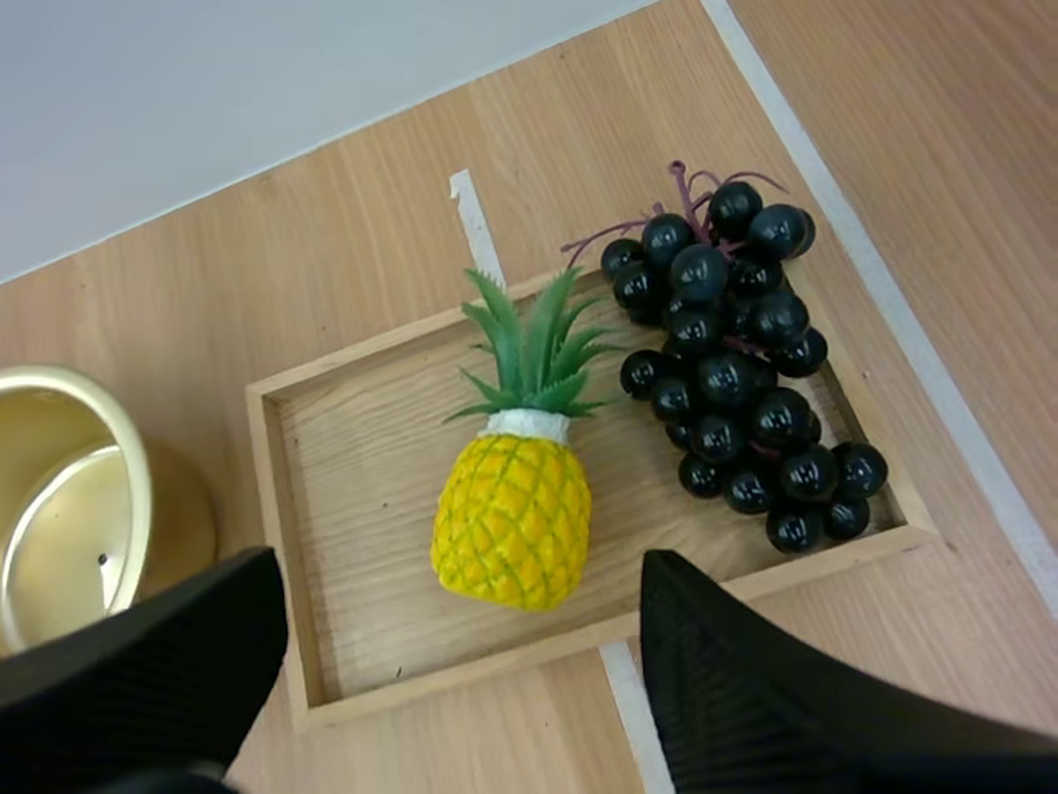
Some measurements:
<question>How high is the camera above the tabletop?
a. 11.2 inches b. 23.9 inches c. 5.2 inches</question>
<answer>a</answer>
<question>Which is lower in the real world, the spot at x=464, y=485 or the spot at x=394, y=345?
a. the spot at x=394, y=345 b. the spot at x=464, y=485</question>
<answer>a</answer>
